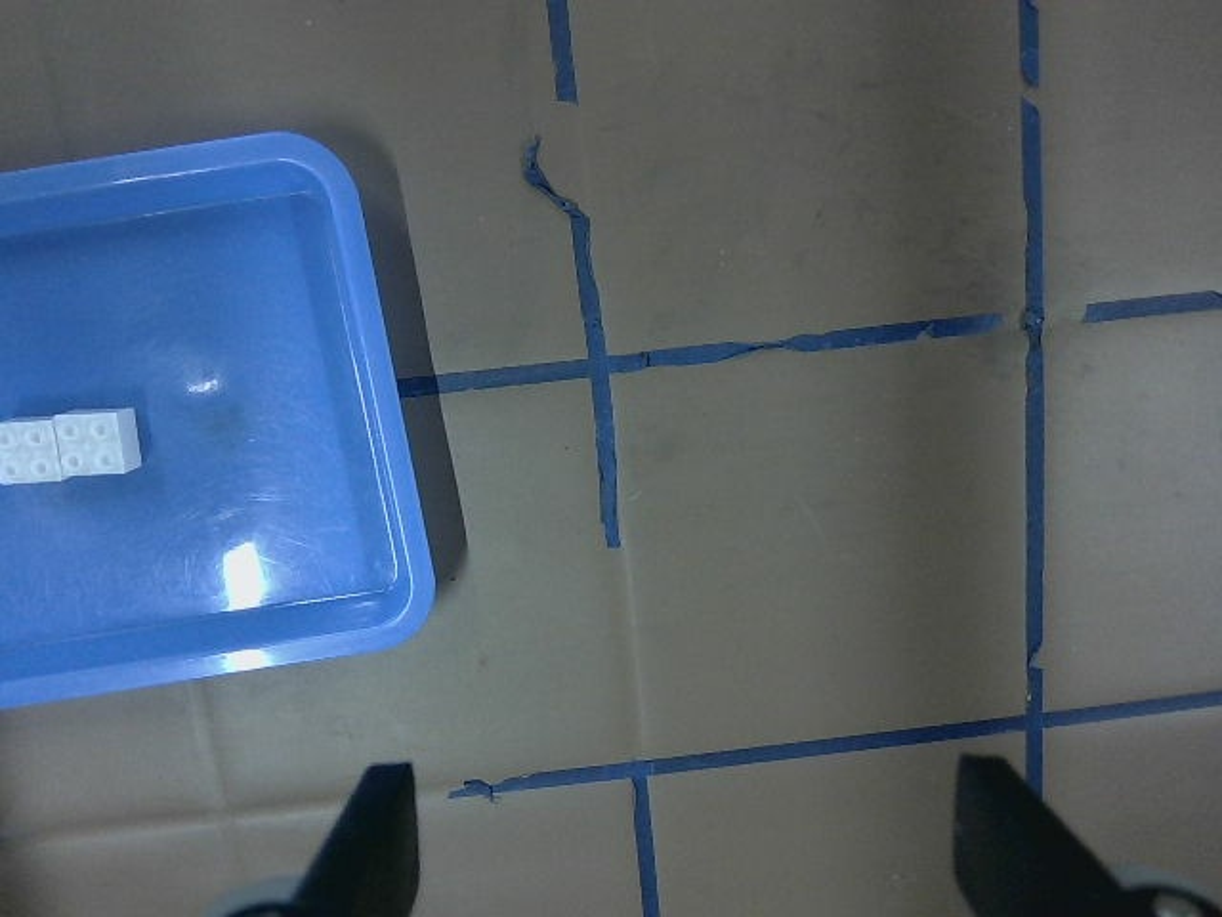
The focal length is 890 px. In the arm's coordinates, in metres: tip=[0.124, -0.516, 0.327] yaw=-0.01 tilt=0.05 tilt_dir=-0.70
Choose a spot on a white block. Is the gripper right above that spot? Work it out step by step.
White block: at (27, 440)
Where the gripper would land: (616, 480)
Error right in the image ≈ -0.300 m
Error up in the image ≈ 0.032 m
Image right, in the arm's axes = (cos(yaw), sin(yaw)) = (cos(-0.01), sin(-0.01)) = (1.000, -0.010)
Image up, in the arm's axes = (-sin(yaw), cos(yaw)) = (0.010, 1.000)
Move = error right · image right + error up · image up = -0.300 · (1.000, -0.010) + 0.032 · (0.010, 1.000) = (-0.300, 0.035) m
Target = tip + move = (0.124, -0.516) + (-0.300, 0.035) = (-0.176, -0.481) m
Distance to move = √((-0.300)² + 0.035²) = 0.302 m
Lined up (within 0.02 m)? 0.302 ≥ 0.02, so no
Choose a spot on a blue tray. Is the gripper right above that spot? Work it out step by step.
Blue tray: at (188, 285)
Where the gripper would land: (616, 480)
Error right in the image ≈ -0.219 m
Error up in the image ≈ 0.109 m
Image right, in the arm's axes = (cos(yaw), sin(yaw)) = (cos(-0.01), sin(-0.01)) = (1.000, -0.010)
Image up, in the arm's axes = (-sin(yaw), cos(yaw)) = (0.010, 1.000)
Move = error right · image right + error up · image up = -0.219 · (1.000, -0.010) + 0.109 · (0.010, 1.000) = (-0.218, 0.111) m
Target = tip + move = (0.124, -0.516) + (-0.218, 0.111) = (-0.094, -0.405) m
Distance to move = √((-0.218)² + 0.111²) = 0.245 m
Lined up (within 0.02 m)? 0.245 ≥ 0.02, so no
